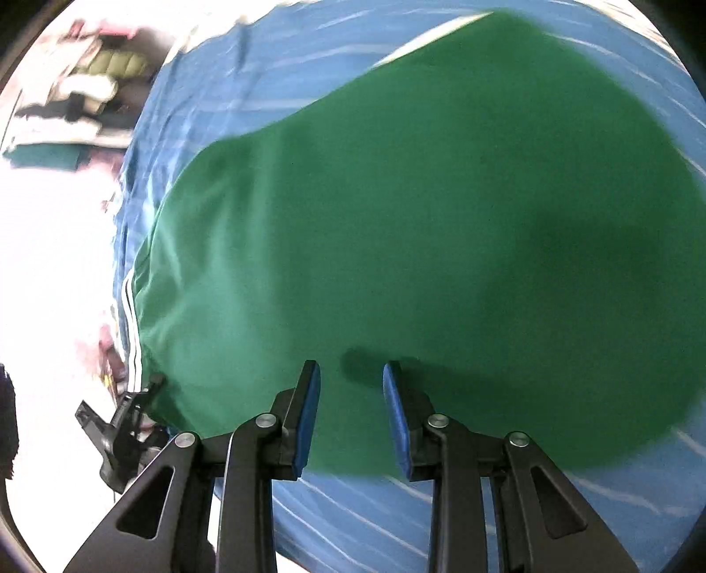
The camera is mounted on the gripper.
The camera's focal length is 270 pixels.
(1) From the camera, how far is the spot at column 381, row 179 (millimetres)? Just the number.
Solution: 133
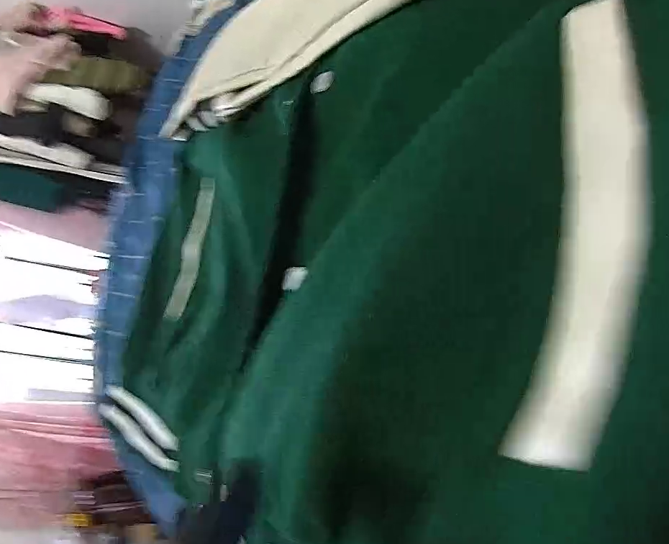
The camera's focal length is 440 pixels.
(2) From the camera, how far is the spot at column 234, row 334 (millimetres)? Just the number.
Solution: 273
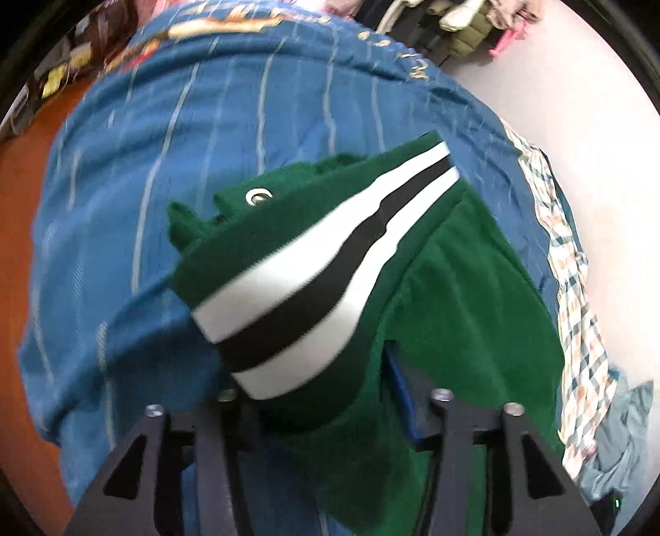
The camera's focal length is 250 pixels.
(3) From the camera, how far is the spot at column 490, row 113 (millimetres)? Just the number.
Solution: 496
